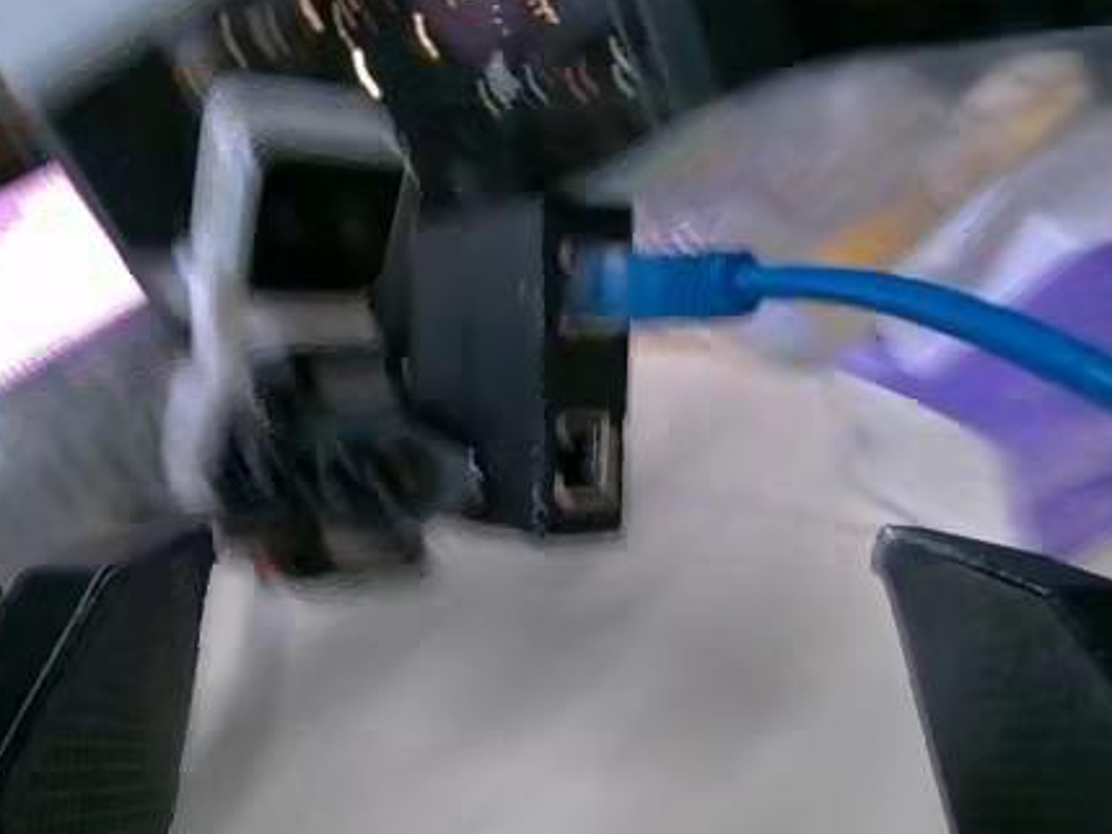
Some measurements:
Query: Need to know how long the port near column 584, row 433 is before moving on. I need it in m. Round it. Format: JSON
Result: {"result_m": 0.02}
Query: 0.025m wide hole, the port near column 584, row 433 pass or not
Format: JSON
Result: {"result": true}
